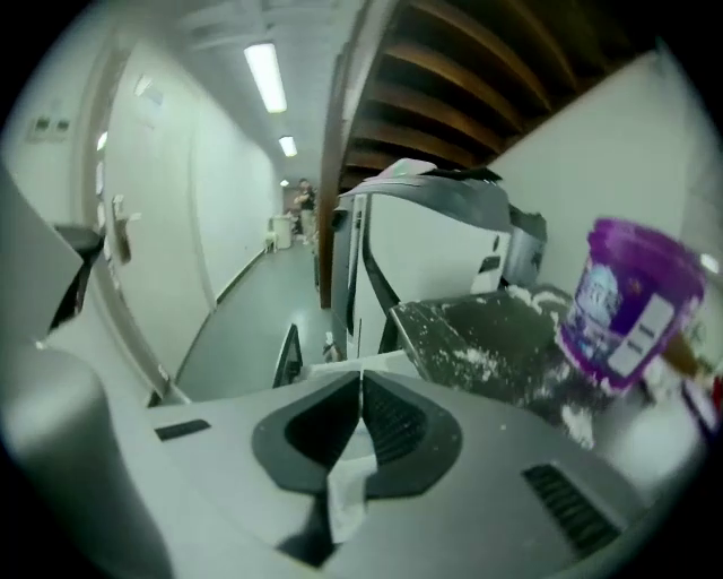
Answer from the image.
For this image, determine the depth of the spot at pixel (484, 248). Report lengths in millimetres. Reply in plain English.
Somewhere near 386 millimeters.
The spot at pixel (484, 248) to the spot at pixel (299, 155), how far, in millimetres? Reply in plain English.
Straight line: 4963 millimeters.
depth of the spot at pixel (357, 268)
Report lengths in millimetres. Reply in plain English.
It's roughly 593 millimeters from the lens.
how far away is the spot at pixel (505, 370) from the camera in this shot
Report lengths in millimetres. Reply in plain English.
Approximately 115 millimeters.
Find the distance between the spot at pixel (299, 155) and the camera. Report lengths in millimetres. Reply in plain English.
3632 millimeters or so.
Please identify which of the spot at pixel (299, 205) and the spot at pixel (323, 175) is nearest the camera. Reply in plain English.
The spot at pixel (323, 175), it seems.
Distance between the spot at pixel (299, 205) and the spot at pixel (357, 268) please
Report lengths in millimetres. Reply in plain English.
Approximately 4327 millimeters.
